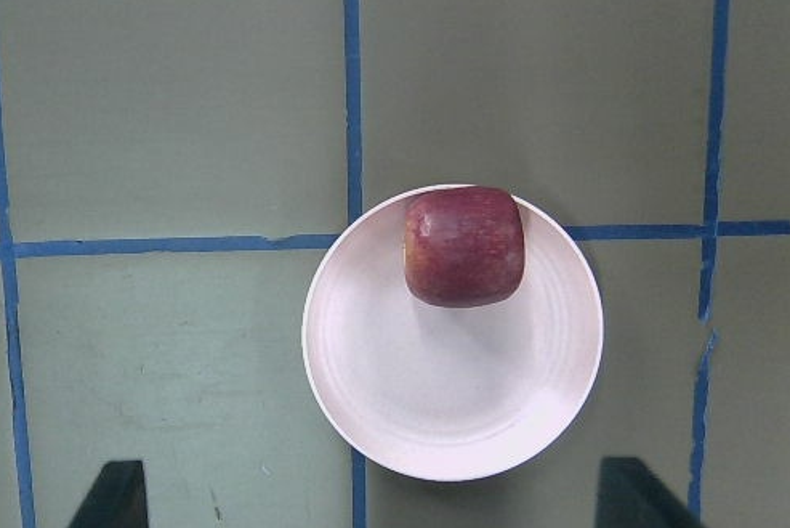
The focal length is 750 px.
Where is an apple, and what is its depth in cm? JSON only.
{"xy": [465, 231], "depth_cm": 43.5}
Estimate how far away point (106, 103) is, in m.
0.499
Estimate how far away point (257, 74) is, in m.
0.496
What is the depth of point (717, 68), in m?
0.492
